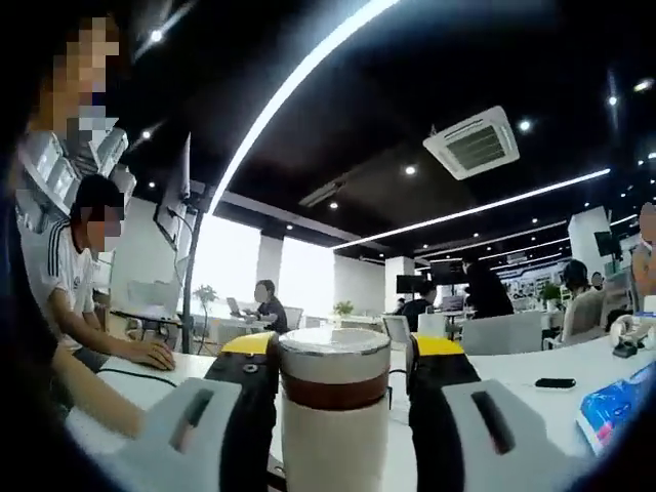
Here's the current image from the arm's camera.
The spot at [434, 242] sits 5.46 meters from the camera.
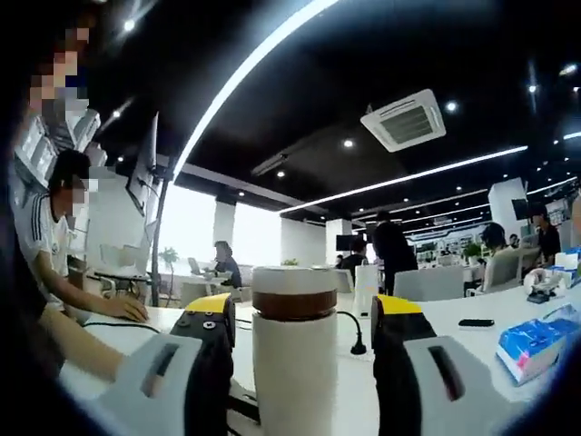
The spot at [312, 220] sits 6.68 meters from the camera.
